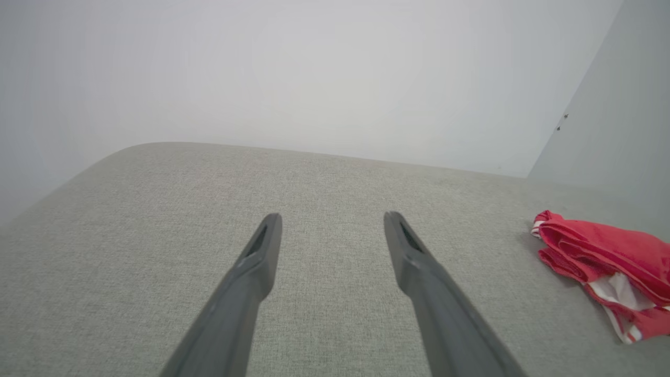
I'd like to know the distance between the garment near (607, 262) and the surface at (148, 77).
0.834 m
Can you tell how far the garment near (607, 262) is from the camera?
0.255 m
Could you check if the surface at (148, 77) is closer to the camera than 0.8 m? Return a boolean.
true
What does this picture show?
Two grey gripper fingers reach over a plain grey textured surface with pale walls behind it, and a crumpled red and white piece of fabric lies at the right edge.
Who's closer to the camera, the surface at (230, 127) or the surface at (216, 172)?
the surface at (216, 172)
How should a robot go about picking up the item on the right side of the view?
It should move right, pinch a raised fold between its fingers and lift slowly so the soft fabric doesn't slip.
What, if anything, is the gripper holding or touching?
The gripper is open and isn't holding anything.
